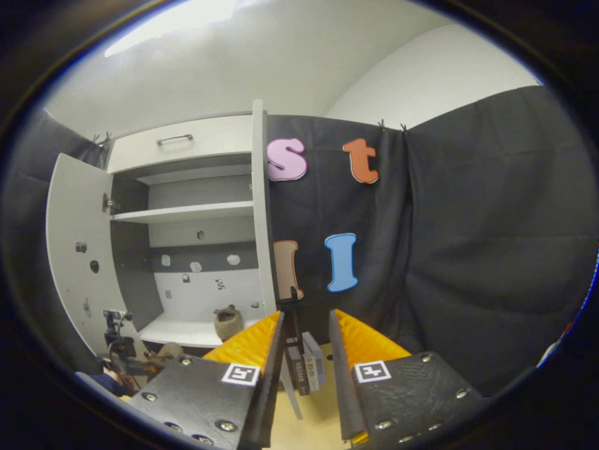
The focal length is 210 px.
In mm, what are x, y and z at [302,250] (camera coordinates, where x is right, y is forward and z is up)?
(14, 841, -121)

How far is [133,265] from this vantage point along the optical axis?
1.757 feet

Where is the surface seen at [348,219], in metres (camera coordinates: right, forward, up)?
(0.222, 0.888, 0.031)

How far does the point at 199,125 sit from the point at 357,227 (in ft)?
2.569

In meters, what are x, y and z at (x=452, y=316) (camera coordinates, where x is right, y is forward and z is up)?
(0.679, 0.610, -0.458)

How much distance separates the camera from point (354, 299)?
88.8 cm

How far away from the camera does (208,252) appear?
74.7 cm

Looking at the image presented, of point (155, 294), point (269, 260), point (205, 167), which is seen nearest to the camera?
point (269, 260)

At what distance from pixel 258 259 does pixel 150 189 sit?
2.534 feet

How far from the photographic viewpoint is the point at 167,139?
44.3 cm

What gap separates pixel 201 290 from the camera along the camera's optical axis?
2.380 feet

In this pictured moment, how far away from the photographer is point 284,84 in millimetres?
1780

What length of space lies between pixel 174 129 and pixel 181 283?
2.189ft

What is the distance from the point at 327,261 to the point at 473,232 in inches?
25.99

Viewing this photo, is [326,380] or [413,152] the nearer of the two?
[326,380]

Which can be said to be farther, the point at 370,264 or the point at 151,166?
the point at 370,264

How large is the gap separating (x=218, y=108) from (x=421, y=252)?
8.922 ft

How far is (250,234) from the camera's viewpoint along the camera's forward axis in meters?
0.786

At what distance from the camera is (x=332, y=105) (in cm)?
224.0

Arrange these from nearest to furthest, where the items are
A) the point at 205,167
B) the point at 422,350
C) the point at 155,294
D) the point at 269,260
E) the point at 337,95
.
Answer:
1. the point at 269,260
2. the point at 205,167
3. the point at 155,294
4. the point at 422,350
5. the point at 337,95

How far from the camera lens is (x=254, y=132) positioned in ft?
0.840

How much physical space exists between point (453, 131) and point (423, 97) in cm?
59.1

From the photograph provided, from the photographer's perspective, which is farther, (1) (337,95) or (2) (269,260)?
(1) (337,95)
